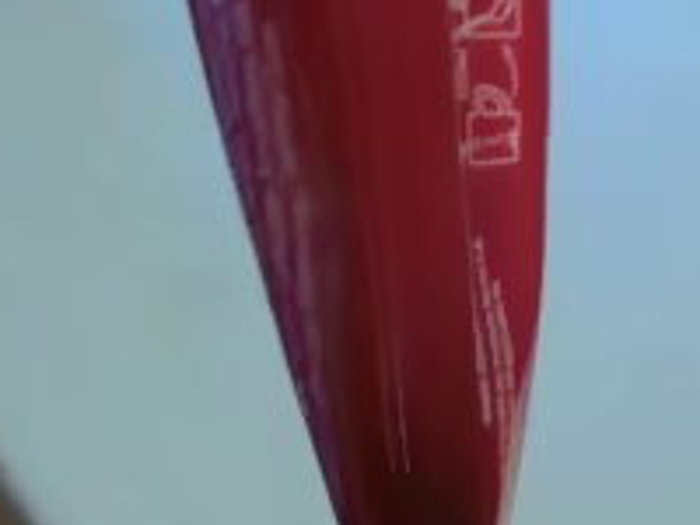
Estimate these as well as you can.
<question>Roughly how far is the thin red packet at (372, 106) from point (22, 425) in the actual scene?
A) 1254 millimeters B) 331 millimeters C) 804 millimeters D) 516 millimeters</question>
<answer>B</answer>
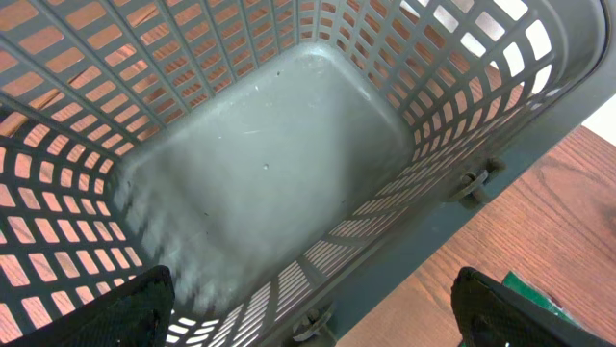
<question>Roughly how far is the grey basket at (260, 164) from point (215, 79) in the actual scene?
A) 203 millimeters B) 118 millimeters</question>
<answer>B</answer>
